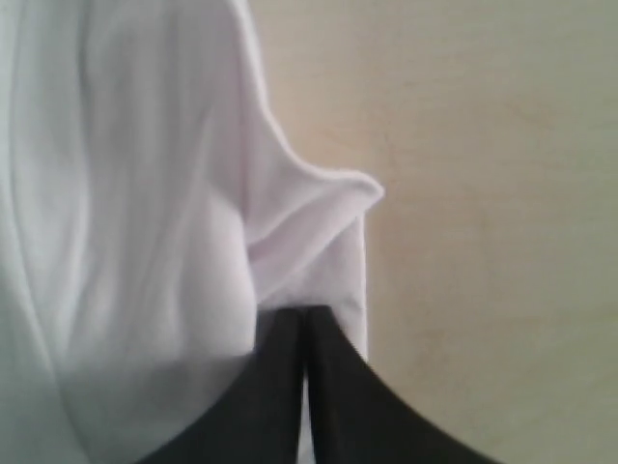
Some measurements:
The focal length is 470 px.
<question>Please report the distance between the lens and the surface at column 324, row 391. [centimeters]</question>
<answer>8.0 centimetres</answer>
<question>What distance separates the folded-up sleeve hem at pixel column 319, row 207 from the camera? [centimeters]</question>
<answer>10.9 centimetres</answer>
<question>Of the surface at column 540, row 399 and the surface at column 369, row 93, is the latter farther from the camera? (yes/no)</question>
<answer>no</answer>
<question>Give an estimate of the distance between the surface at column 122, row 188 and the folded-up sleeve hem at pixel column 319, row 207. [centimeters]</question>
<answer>4.5 centimetres</answer>
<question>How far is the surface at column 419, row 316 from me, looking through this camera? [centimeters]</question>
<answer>12.0 centimetres</answer>
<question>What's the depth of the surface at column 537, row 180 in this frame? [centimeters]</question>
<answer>11.2 centimetres</answer>
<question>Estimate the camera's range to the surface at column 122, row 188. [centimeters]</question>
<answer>10.8 centimetres</answer>
